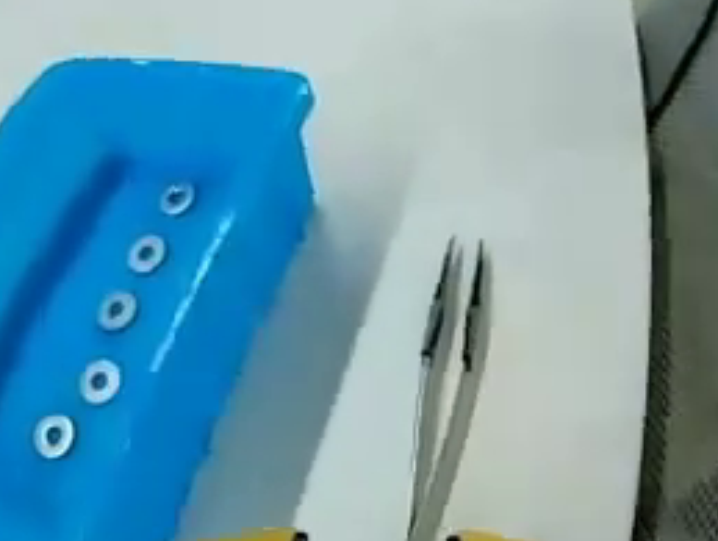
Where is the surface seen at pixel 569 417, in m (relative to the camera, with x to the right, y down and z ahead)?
(0.063, 0.045, 0.165)

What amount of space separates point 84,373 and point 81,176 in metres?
0.087

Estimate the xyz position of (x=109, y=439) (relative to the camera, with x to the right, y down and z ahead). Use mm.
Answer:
(-81, 55, 173)

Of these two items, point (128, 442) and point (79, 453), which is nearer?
point (128, 442)

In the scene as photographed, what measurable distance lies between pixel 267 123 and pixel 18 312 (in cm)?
12.2

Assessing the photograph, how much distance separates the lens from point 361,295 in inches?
7.69

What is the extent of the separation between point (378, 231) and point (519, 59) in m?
0.118

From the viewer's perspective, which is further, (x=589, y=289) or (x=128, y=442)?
(x=589, y=289)

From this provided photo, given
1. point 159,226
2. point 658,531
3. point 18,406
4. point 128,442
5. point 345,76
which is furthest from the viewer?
point 345,76

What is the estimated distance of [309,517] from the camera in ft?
0.517

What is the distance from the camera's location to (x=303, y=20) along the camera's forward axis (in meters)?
0.288

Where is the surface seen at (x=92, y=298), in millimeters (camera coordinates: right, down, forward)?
(-99, 11, 203)

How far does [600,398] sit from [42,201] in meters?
0.216

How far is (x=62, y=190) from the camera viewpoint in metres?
0.218

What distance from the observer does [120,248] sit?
0.702 feet

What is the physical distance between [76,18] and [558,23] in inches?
11.81

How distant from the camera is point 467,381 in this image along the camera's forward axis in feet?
0.576

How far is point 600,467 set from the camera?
6.11 inches

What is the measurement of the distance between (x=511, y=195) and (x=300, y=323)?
90 mm

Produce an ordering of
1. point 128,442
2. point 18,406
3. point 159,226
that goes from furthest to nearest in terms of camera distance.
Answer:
point 159,226
point 18,406
point 128,442

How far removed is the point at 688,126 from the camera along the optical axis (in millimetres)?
232

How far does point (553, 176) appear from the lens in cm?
21.5

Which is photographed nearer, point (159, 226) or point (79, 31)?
point (159, 226)
